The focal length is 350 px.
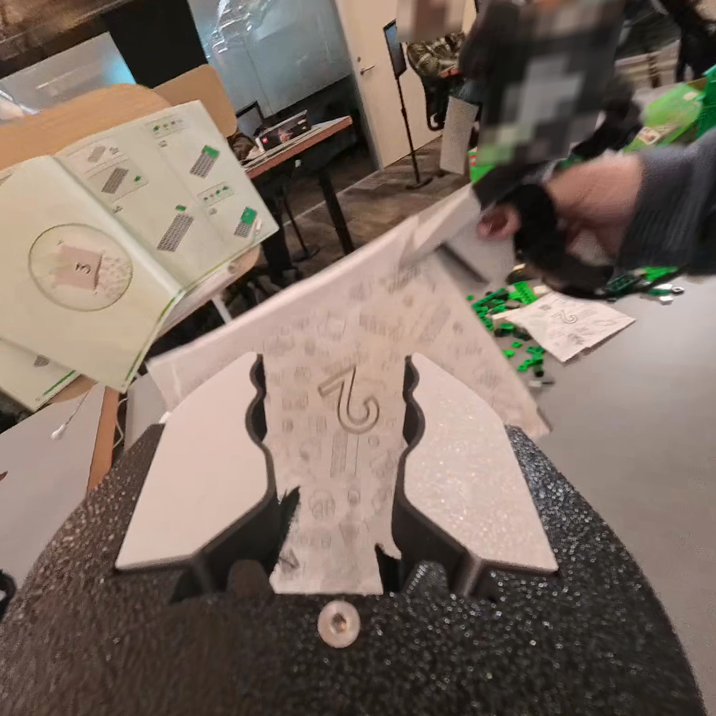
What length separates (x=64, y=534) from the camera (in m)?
0.06

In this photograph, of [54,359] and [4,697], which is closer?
[4,697]

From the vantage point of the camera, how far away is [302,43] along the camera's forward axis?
3438 mm

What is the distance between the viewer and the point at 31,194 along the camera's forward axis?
31.9 centimetres

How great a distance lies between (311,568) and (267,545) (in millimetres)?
133

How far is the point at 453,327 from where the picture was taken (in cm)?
22.7

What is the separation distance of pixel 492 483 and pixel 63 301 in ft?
1.32

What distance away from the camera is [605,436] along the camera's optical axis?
0.31 meters

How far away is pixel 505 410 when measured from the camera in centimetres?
21.3

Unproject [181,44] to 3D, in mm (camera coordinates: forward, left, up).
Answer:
(1297, 642, 1120)

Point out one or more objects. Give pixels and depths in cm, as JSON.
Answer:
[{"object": "grey table", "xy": [640, 415], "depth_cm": 31.2}, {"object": "white paper bag", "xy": [347, 424], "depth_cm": 21.1}, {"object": "open instruction booklet", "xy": [90, 243], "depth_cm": 33.2}]

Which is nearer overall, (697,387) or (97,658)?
(97,658)

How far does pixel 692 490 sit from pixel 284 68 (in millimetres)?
4341

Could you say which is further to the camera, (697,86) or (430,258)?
(697,86)

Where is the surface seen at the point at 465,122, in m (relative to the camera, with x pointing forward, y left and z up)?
(2.707, -0.757, 1.681)

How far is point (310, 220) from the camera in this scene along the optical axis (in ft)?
12.37

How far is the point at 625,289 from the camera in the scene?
43.0cm

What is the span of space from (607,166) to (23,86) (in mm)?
4211
